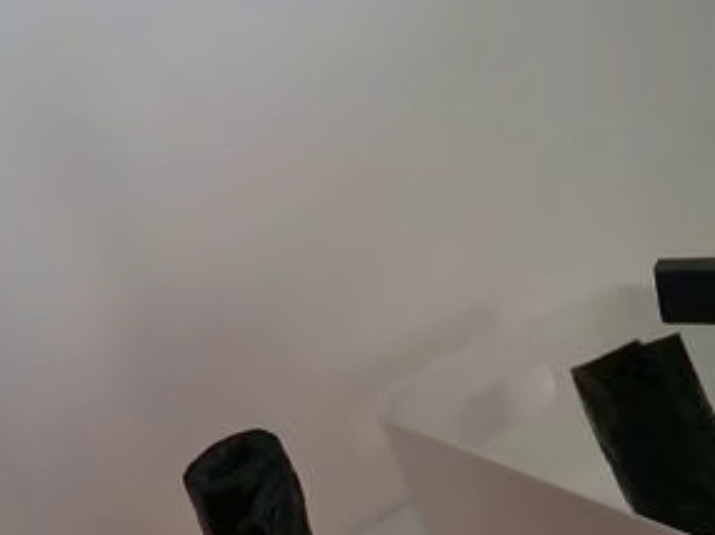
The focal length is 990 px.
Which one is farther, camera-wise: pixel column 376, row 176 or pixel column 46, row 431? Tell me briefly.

pixel column 376, row 176

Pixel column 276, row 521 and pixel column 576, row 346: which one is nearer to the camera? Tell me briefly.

Pixel column 276, row 521 sits closer.

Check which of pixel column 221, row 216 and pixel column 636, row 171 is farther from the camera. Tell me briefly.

Pixel column 636, row 171 is deeper.

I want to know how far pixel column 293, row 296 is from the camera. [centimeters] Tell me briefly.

About 58.2 cm.

